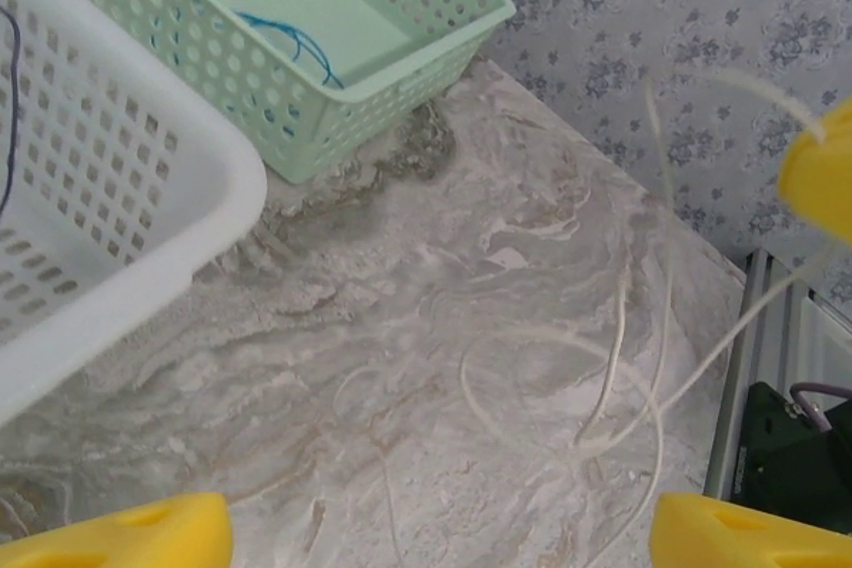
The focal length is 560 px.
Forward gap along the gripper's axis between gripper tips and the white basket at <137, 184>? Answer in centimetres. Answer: Something like 16.7cm.
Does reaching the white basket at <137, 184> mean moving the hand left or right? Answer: Left.
